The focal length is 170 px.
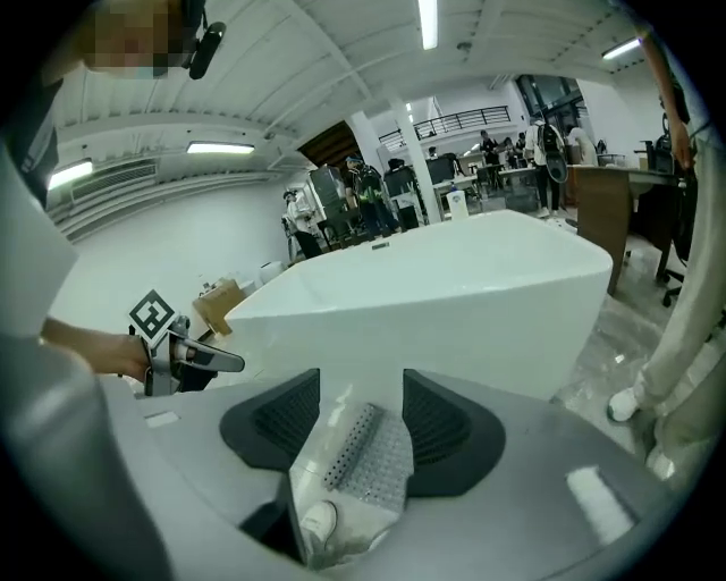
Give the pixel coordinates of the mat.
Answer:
[379,460]

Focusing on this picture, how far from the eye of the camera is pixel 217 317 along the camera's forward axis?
80.49 inches

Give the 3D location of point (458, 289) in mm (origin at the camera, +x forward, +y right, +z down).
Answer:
(304, 189, 4)

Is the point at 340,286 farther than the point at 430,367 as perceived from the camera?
Yes

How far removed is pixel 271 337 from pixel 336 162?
4759 millimetres

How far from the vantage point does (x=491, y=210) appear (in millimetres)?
2557

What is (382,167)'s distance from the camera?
3.82m

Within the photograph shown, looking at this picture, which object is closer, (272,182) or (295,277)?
(295,277)

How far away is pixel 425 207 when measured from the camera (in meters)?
2.75

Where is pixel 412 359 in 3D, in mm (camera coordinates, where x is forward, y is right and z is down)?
(418, 135, 186)

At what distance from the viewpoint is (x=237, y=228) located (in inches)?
126.22

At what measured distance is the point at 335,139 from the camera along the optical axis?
3195 millimetres

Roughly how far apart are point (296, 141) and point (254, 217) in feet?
6.54

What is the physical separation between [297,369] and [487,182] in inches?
184.50

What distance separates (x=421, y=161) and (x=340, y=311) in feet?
10.31

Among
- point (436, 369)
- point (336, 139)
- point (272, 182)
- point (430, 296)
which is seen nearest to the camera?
point (430, 296)

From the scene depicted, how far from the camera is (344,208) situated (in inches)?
129.37

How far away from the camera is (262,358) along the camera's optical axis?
784mm
